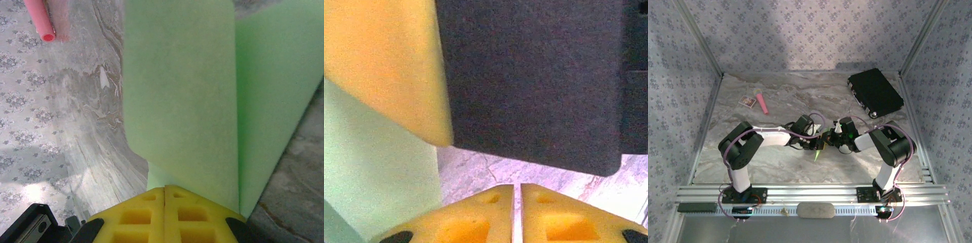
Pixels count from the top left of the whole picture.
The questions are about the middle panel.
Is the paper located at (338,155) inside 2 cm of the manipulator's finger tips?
no

